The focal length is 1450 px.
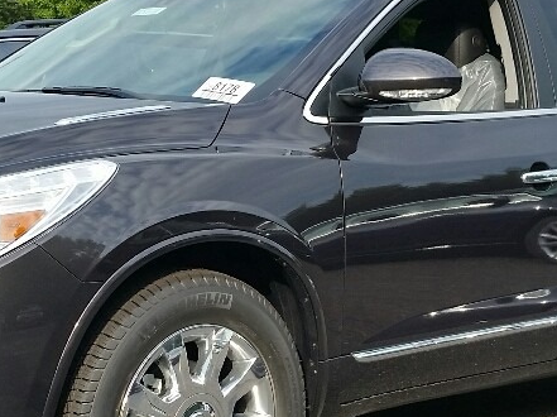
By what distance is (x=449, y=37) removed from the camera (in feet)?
17.1

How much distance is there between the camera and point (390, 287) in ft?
14.6

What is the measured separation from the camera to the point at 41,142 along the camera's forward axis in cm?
383

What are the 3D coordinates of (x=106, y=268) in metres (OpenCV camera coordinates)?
(-0.44, 0.15, 3.68)

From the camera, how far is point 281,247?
13.5 ft

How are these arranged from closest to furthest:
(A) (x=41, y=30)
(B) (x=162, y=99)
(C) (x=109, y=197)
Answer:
(C) (x=109, y=197) < (B) (x=162, y=99) < (A) (x=41, y=30)

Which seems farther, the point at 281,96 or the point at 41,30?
the point at 41,30

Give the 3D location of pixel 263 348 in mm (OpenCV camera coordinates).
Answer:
(-43, 391, 4072)

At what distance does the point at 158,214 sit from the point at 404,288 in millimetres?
1004

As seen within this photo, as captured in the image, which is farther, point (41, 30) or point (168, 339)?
point (41, 30)

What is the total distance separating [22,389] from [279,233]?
92cm

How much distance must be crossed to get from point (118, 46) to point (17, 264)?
1.76m

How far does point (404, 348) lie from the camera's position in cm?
455

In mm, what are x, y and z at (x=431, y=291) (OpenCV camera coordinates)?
(480, 260, 4579)

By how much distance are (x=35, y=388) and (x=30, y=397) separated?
0.02 m

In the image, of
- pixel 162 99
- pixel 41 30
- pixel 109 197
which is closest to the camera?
pixel 109 197

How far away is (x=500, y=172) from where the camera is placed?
4.79 meters

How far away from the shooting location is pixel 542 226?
16.2 feet

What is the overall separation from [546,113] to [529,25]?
36 cm

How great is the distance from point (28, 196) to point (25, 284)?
24 cm

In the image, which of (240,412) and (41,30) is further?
(41,30)

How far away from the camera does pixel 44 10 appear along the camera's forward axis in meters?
66.3

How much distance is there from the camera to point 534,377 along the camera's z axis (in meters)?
5.18
